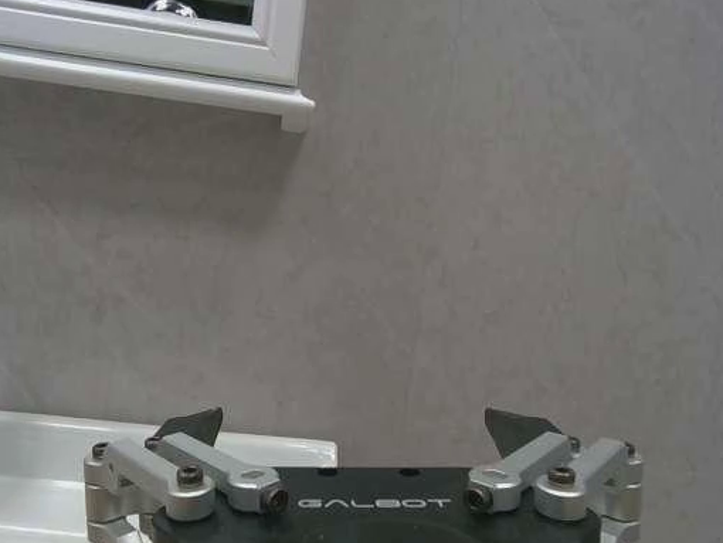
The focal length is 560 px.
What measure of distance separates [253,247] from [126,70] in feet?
0.751

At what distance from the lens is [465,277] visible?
68.3 centimetres

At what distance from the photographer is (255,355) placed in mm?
651

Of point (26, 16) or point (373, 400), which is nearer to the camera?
point (26, 16)

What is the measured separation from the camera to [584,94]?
0.682 metres

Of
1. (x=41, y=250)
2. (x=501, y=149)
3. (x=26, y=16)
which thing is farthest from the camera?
(x=501, y=149)

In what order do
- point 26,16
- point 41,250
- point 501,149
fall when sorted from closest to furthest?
1. point 26,16
2. point 41,250
3. point 501,149

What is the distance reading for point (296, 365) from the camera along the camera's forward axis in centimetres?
66.0

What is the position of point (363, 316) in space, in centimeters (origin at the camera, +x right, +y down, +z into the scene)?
(0.1, 5.5, 66.8)

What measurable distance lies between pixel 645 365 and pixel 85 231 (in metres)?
0.707

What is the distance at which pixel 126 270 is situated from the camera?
619 millimetres

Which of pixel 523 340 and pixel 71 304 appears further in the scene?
pixel 523 340

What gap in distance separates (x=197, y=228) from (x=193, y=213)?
0.060 ft

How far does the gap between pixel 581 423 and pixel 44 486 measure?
0.652m

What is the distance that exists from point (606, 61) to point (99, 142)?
0.599 m

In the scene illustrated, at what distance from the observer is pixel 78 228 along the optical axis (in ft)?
1.990

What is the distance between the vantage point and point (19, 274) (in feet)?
1.970

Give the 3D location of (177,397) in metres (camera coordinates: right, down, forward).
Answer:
(-0.220, 0.151, 0.641)

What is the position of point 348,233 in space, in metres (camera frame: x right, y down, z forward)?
(-0.017, -0.045, 0.656)

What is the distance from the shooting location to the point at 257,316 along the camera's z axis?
2.124ft

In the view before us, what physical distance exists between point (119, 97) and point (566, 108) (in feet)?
1.704

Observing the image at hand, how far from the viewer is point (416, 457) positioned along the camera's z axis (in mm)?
698
